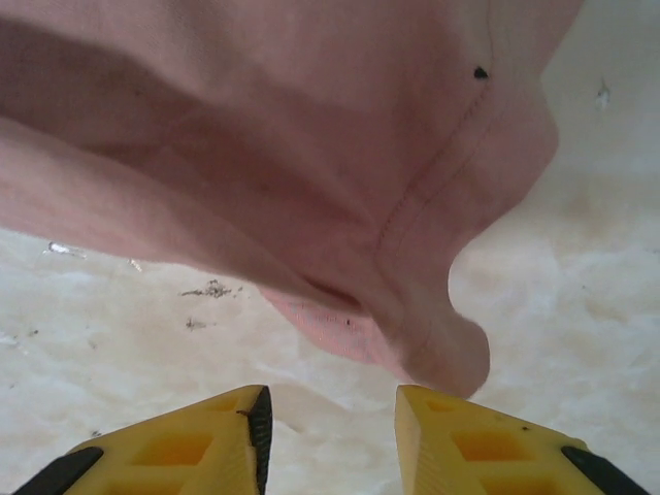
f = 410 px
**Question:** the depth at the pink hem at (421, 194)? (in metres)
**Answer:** about 0.115 metres

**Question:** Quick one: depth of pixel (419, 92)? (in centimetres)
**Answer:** about 10.3 centimetres

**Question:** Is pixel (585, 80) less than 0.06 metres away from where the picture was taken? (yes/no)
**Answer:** no

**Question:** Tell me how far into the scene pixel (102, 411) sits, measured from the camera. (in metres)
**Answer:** about 0.160 metres

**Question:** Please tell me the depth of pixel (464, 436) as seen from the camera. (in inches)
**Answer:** about 2.8 inches

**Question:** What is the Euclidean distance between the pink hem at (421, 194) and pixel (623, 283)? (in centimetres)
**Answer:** about 8.8 centimetres

